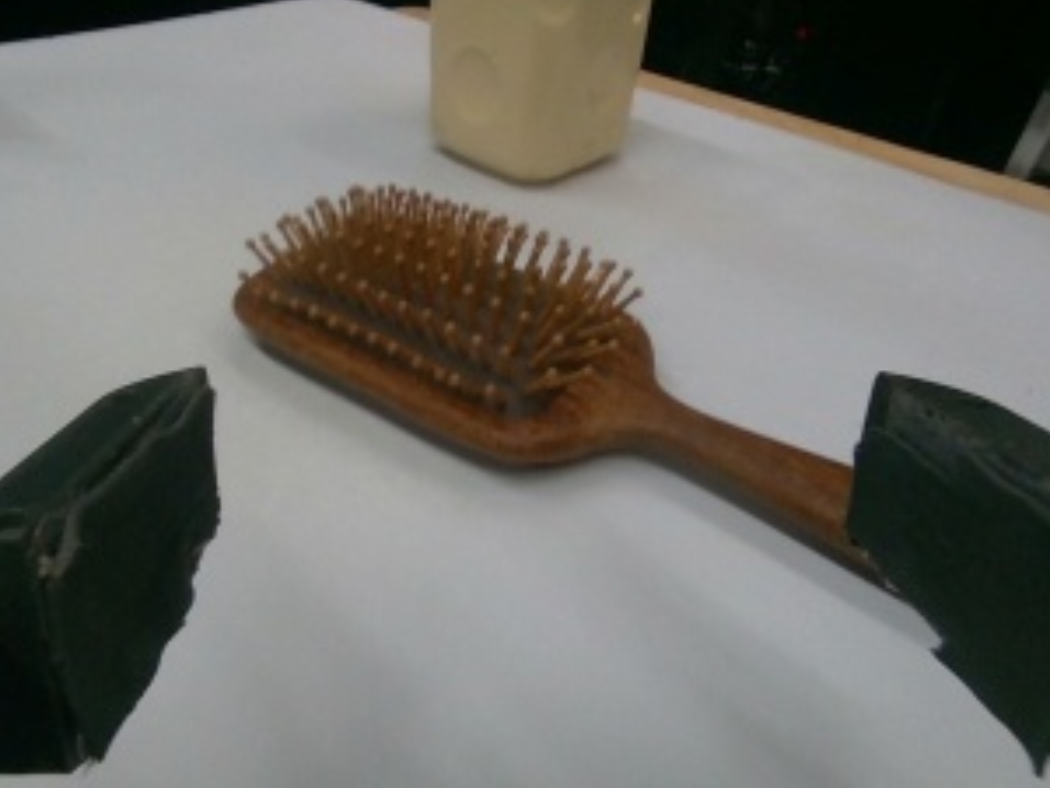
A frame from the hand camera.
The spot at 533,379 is 0.9 inches above the work surface.
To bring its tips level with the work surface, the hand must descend 3.0 inches.
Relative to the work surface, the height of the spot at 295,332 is 0.7 inches.
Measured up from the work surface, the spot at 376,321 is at 0.9 inches.
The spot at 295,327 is 0.7 inches above the work surface.
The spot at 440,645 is 0.0 inches above the work surface.
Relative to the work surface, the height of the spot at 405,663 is 0.0 inches.
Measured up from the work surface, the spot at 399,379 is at 0.7 inches.
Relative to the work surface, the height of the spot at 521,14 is 3.0 inches.
